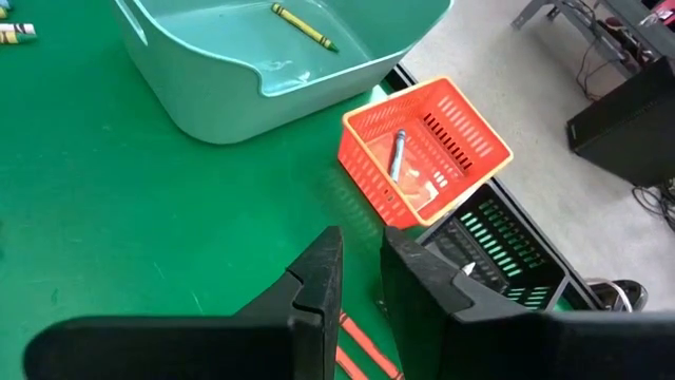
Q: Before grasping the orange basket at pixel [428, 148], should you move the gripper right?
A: Yes
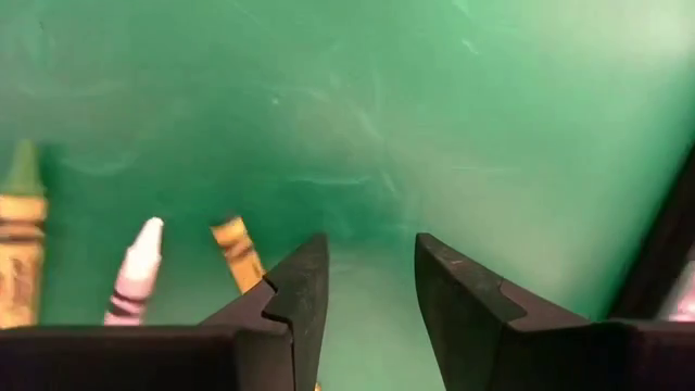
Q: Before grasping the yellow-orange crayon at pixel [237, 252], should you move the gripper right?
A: No
